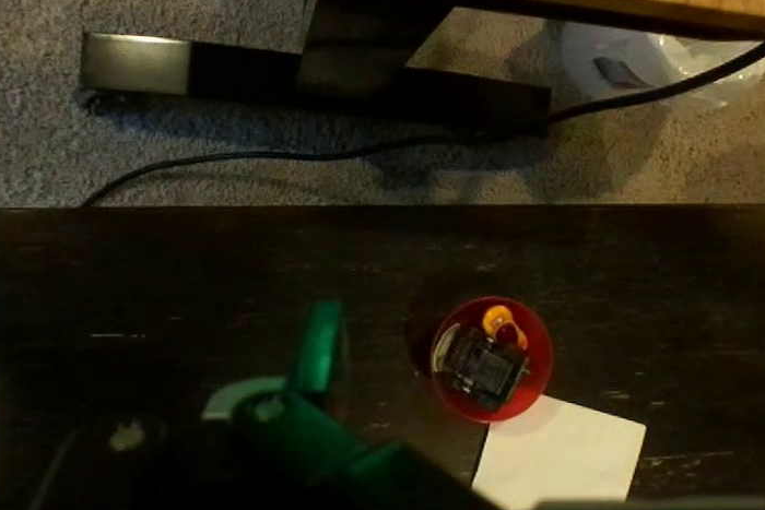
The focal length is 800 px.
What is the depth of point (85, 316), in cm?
74.1
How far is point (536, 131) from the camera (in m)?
1.203
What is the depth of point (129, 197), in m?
1.153
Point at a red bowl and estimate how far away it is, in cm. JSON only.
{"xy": [537, 375], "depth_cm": 78.6}
